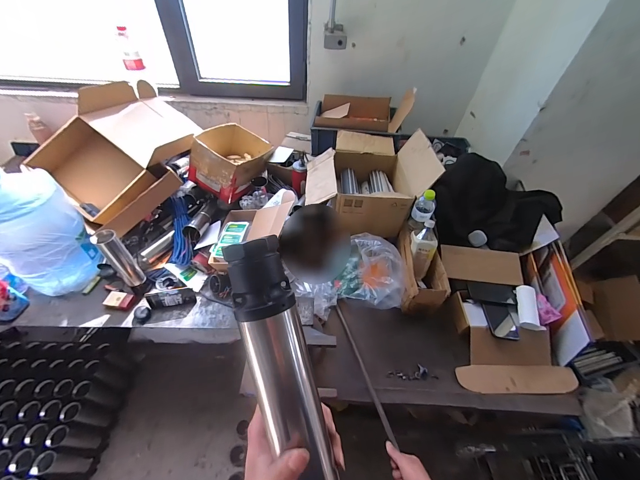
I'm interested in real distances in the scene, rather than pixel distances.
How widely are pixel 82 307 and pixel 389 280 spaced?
1.156 m

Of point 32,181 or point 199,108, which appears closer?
point 32,181

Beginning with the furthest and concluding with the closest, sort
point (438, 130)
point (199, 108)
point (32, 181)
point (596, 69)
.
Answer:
point (438, 130)
point (199, 108)
point (596, 69)
point (32, 181)

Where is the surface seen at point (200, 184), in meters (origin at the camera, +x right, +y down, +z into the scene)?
(-0.539, -0.251, 1.215)

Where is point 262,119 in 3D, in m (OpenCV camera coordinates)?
(-0.333, -0.703, 1.575)

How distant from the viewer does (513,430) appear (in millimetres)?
1344

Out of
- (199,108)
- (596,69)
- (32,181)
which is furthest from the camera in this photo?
(199,108)

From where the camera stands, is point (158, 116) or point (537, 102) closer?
point (537, 102)

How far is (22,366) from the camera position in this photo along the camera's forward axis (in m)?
1.192

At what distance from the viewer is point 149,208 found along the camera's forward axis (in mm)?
1096

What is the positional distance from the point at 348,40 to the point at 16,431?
6.984 feet

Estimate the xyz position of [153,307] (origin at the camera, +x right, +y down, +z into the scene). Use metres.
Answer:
(-0.621, 0.251, 1.012)

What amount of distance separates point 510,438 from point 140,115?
2.419 meters

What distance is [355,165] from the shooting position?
3.773 feet

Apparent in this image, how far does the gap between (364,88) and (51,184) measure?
4.522 feet

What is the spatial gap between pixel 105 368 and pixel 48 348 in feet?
0.924

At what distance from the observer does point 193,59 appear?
4.670 feet

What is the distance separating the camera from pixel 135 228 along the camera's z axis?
1097 millimetres

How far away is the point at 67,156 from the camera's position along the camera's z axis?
1131 mm

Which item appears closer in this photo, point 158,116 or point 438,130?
point 158,116

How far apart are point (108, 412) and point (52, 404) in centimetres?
25.0

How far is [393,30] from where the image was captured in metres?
1.212

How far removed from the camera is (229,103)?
4.960ft
